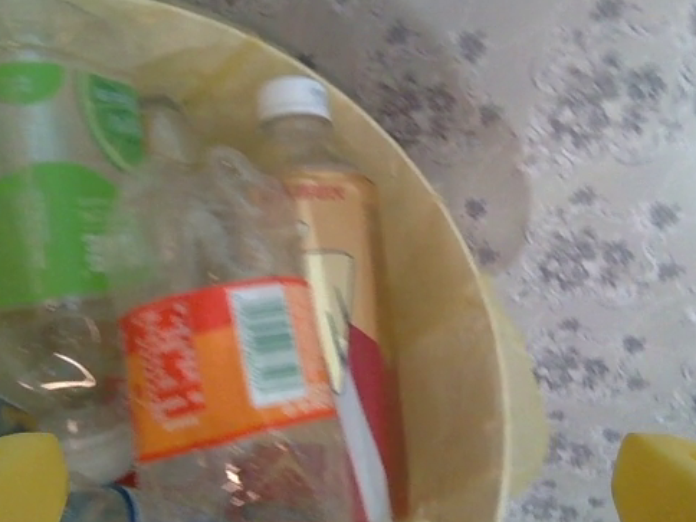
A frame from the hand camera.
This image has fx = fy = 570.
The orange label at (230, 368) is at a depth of 0.148 meters.
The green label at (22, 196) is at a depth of 0.166 meters.
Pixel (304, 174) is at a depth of 0.211 meters.
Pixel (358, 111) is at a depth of 0.250 meters.
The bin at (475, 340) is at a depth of 0.227 meters.
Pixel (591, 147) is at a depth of 0.253 meters.
